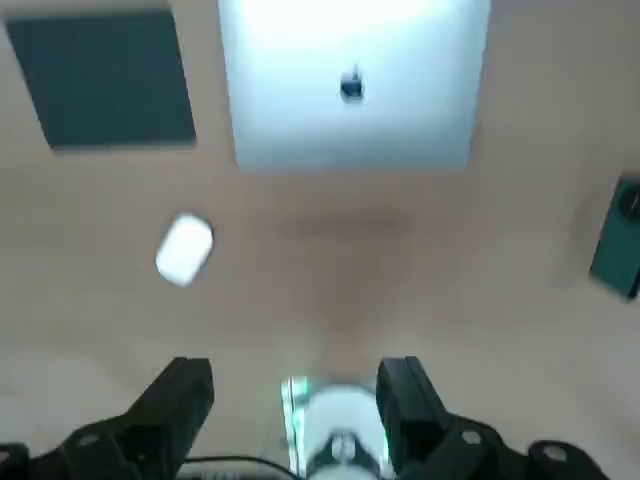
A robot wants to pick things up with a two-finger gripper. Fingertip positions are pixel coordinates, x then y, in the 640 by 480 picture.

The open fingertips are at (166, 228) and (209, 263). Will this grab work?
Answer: Yes

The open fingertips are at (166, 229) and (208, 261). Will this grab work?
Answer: Yes

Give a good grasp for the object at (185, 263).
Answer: [[163, 231], [212, 260]]

